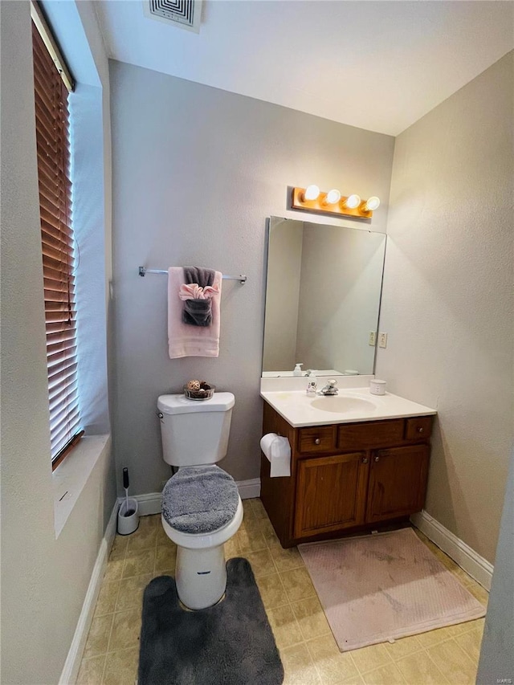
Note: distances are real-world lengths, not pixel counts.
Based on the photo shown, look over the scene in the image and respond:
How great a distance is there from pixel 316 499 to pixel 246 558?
481mm

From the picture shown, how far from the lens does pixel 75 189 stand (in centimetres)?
131

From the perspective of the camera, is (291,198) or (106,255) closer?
(106,255)

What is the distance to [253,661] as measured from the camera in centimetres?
104

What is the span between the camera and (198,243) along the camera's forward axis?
1657 millimetres

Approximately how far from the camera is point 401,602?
1.28m

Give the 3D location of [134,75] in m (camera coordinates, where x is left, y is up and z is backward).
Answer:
(0.64, 1.41, -1.46)

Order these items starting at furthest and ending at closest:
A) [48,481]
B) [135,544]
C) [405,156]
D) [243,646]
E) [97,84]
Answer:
[405,156]
[135,544]
[97,84]
[243,646]
[48,481]

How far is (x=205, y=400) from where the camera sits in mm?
1603

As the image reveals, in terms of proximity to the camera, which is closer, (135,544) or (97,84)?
(97,84)

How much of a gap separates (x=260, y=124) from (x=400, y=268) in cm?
126

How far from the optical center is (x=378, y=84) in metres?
1.50

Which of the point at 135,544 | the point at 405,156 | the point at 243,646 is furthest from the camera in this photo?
the point at 405,156

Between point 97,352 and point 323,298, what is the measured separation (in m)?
1.44

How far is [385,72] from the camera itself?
1.43 metres

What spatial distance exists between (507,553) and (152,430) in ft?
5.31

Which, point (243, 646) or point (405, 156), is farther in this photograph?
point (405, 156)

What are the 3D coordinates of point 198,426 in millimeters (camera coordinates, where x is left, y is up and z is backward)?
(329, -477, -1571)

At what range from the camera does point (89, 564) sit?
3.85 ft

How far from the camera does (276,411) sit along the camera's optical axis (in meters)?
1.62

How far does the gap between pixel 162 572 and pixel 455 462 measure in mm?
1630

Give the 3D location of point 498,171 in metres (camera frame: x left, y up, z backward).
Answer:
(-1.15, 0.81, -1.32)

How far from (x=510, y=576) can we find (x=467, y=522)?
1.04 meters
